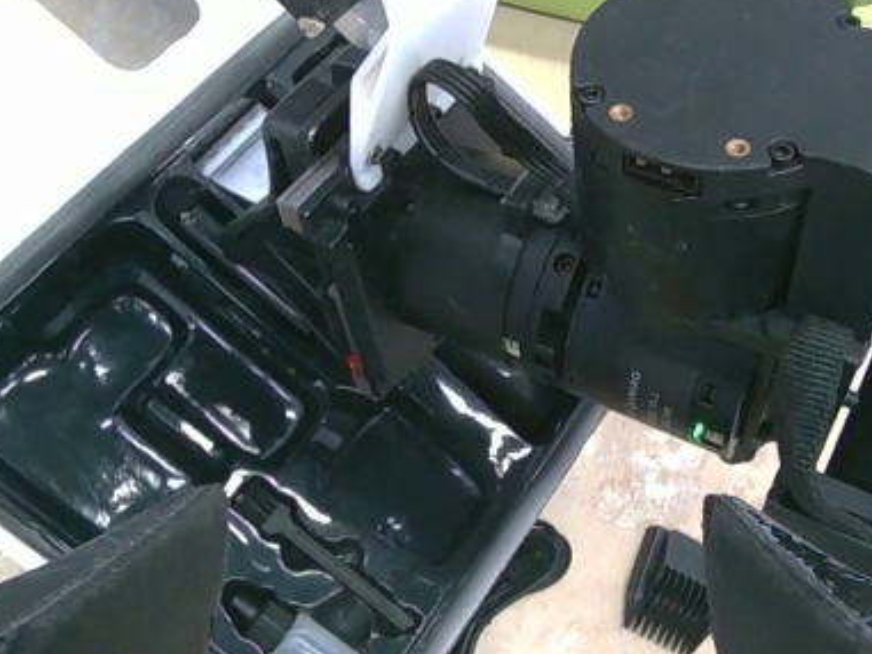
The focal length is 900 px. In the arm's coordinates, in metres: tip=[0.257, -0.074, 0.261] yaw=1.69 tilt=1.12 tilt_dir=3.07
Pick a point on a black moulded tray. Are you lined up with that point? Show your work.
Black moulded tray: at (127, 362)
Spot straight below the gripper: (277, 545)
Gap right in the picture ≈ -0.058 m
Gap up in the picture ≈ 0.071 m
Picture right, in the arm's axes = (cos(yaw), sin(yaw)) = (cos(1.69), sin(1.69)) = (-0.119, 0.993)
Picture up, in the arm's axes = (-sin(yaw), cos(yaw)) = (-0.993, -0.119)
Move = gap right · picture right + gap up · picture up = -0.058 · (-0.119, 0.993) + 0.071 · (-0.993, -0.119) = (-0.064, -0.066) m
New position = tip + move = (0.257, -0.074) + (-0.064, -0.066) = (0.193, -0.140) m
Distance to move = √((-0.064)² + (-0.066)²) = 0.092 m
Lined up (within 0.02 m)? 0.092 ≥ 0.02, so no
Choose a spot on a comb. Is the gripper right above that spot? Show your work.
Comb: at (667, 607)
Spot straight below the gripper: (277, 545)
Gap right in the picture ≈ 0.194 m
Gap up in the picture ≈ -0.025 m
Picture right, in the arm's axes = (cos(yaw), sin(yaw)) = (cos(1.69), sin(1.69)) = (-0.119, 0.993)
Picture up, in the arm's axes = (-sin(yaw), cos(yaw)) = (-0.993, -0.119)
Move = gap right · picture right + gap up · picture up = 0.194 · (-0.119, 0.993) + (-0.025) · (-0.993, -0.119) = (0.002, 0.196) m
New position = tip + move = (0.257, -0.074) + (0.002, 0.196) = (0.259, 0.122) m
Distance to move = √(0.002² + 0.196²) = 0.196 m
Lined up (within 0.02 m)? 0.196 ≥ 0.02, so no
